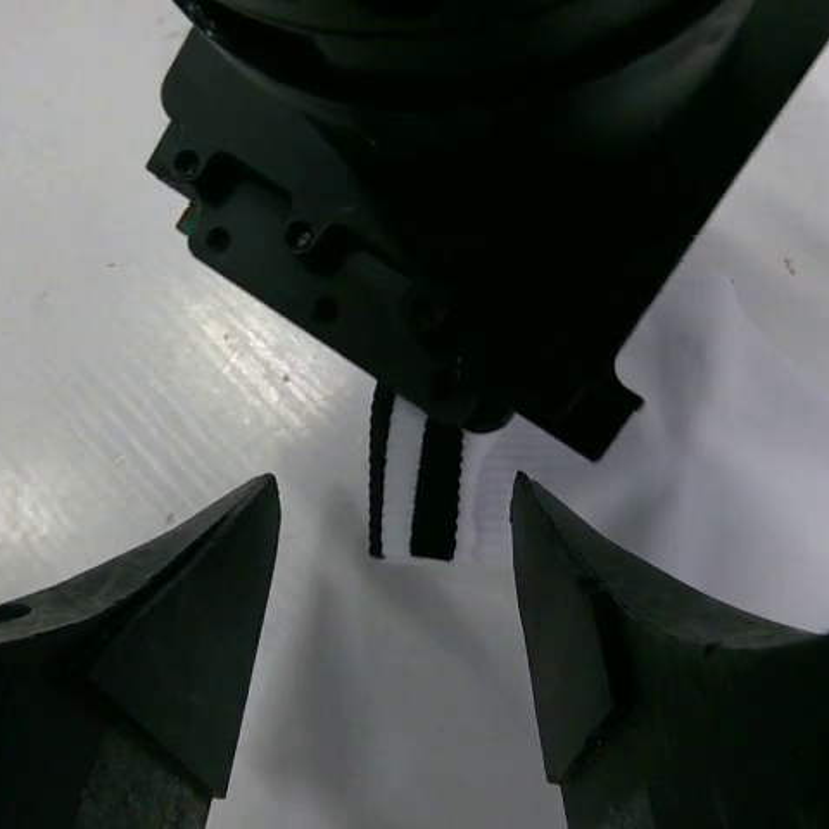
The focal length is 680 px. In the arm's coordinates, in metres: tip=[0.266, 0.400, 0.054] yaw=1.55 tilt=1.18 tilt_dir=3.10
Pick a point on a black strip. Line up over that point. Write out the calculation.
Black strip: at (434, 522)
Spot straight below the gripper: (391, 522)
Gap right in the image ≈ 0.011 m
Gap up in the image ≈ -0.001 m
Image right, in the arm's axes = (cos(yaw), sin(yaw)) = (cos(1.55), sin(1.55)) = (0.021, 1.000)
Image up, in the arm's axes = (-sin(yaw), cos(yaw)) = (-1.000, 0.021)
Move = gap right × image right + gap up × image up = 0.011 × (0.021, 1.000) + (-0.001) × (-1.000, 0.021) = (0.001, 0.011) m
New position = tip + move = (0.266, 0.400) + (0.001, 0.011) = (0.267, 0.411) m
Distance to move = √(0.001² + 0.011²) = 0.011 m
Lined up before moving (within 0.02 m)? 0.011 < 0.02, so yes
